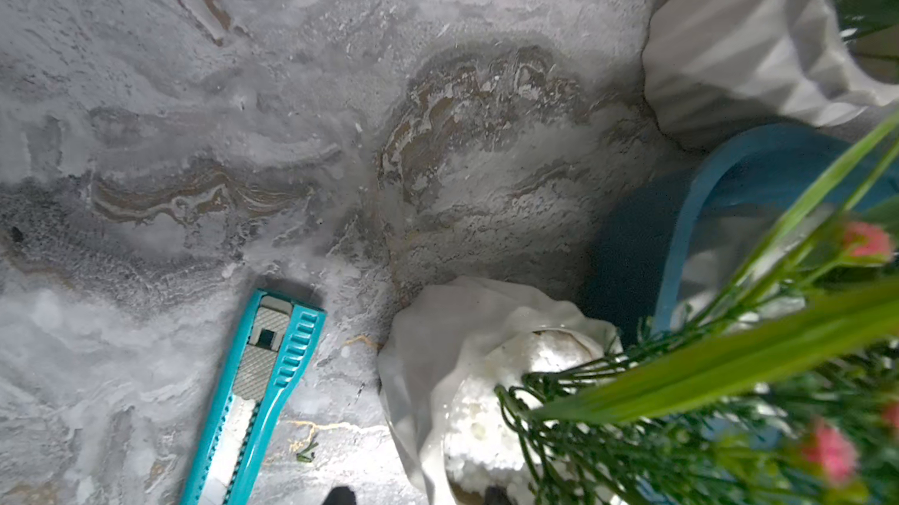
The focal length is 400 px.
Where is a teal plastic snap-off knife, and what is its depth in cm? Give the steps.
Position in the image: (281, 326)
Edge pixels: (200, 440), (260, 466)
Size in pixels = √((260 − 200)² + (466 − 440)²) = 65 px
Real size ≈ 2.8 cm
Depth = focal length × real size ÷ size in pixels = 400 × 2.8 ÷ 65 = 17.2 cm
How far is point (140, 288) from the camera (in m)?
0.168
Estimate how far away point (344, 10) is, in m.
0.177
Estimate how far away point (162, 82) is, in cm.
16.3
